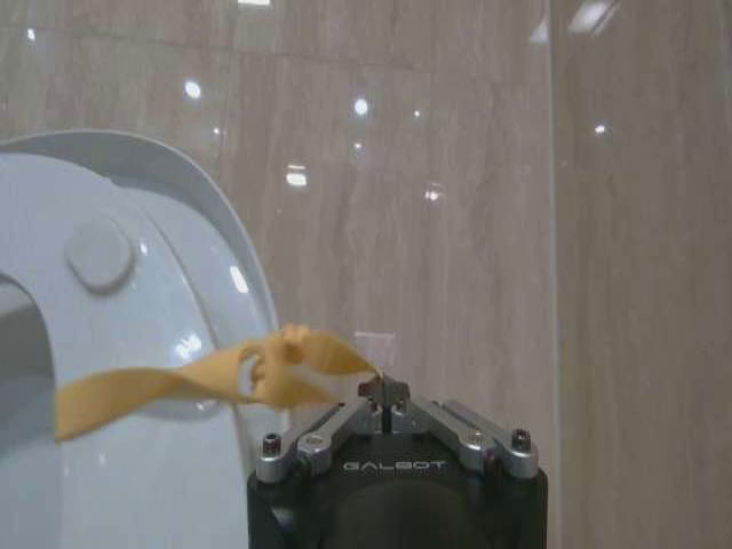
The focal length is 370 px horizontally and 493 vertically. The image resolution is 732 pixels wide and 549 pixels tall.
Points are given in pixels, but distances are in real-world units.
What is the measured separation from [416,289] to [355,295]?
0.360 ft

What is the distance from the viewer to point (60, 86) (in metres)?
0.668

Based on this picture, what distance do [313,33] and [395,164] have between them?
253 millimetres

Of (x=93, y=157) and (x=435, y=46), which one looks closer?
(x=93, y=157)

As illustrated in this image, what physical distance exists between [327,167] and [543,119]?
0.422 meters

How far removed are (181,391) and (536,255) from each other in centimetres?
63.9

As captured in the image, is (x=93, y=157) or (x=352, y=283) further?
(x=352, y=283)

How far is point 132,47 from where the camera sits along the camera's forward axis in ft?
2.253

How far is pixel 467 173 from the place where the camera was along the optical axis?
0.690 meters

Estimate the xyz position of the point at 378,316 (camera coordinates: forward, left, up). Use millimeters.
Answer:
(642, -12, -54)

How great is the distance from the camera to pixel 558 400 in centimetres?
63.2

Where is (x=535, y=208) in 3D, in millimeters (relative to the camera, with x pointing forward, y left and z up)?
(683, -305, 91)

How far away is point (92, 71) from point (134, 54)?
7.8 centimetres

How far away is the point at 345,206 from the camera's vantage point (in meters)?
0.667

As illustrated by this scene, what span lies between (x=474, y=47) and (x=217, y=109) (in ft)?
1.646

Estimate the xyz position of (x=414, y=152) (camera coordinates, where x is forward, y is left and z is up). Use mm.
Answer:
(691, -81, 170)

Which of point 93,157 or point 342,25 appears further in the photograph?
point 342,25

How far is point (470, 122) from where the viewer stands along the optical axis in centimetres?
70.7

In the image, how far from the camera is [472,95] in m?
0.715

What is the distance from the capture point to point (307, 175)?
671mm

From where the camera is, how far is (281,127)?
26.84 inches
